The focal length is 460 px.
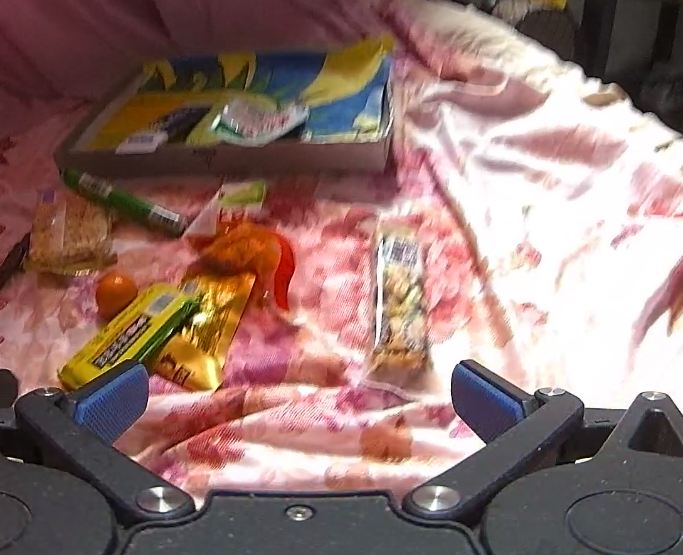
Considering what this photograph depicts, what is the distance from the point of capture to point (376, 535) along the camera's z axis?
0.053 metres

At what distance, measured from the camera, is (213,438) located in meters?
0.250

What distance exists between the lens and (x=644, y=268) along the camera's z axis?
0.324 meters

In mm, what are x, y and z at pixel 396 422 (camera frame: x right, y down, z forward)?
(32, 82, 256)

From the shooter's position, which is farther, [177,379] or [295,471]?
[177,379]

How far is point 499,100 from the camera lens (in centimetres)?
47.4

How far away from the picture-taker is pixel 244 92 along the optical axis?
0.554 meters

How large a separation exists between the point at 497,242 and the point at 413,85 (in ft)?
0.908

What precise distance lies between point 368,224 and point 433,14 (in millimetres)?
419

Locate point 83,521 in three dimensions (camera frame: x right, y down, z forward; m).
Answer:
(-0.032, 0.032, 0.047)

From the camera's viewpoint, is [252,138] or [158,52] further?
[158,52]

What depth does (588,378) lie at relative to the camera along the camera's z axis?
0.275 m

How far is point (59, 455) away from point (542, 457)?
0.083m

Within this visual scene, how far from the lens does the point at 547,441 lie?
0.074m

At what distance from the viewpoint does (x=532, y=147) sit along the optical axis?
0.444 m

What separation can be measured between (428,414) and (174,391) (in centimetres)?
15.7

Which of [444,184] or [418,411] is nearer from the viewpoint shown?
[418,411]

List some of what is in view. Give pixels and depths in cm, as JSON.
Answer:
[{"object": "nut bar", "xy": [398, 308], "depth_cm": 29.3}]
